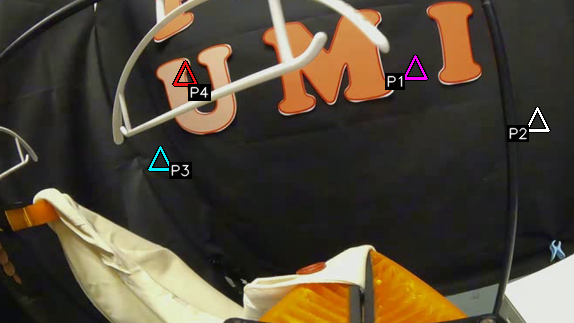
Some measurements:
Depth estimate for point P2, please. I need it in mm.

around 722 mm

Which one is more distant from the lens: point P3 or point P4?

point P3

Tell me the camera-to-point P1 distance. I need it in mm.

around 775 mm

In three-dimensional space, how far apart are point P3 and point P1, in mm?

around 1097 mm

